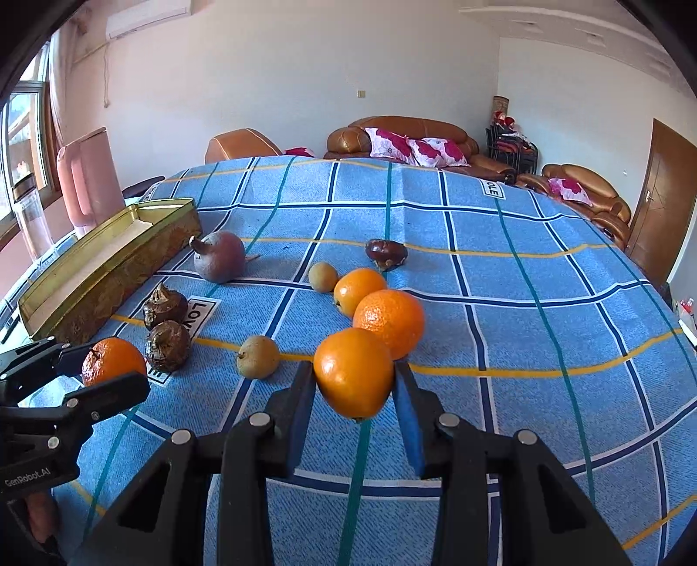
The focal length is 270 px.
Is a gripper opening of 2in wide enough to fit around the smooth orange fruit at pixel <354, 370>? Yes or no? yes
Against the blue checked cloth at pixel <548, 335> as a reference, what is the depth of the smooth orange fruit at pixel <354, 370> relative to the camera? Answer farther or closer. closer
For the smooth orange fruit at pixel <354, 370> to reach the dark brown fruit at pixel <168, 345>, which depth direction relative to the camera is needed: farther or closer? farther
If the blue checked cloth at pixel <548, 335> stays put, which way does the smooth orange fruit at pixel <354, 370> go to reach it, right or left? right
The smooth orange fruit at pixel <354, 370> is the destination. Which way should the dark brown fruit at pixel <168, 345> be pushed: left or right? right
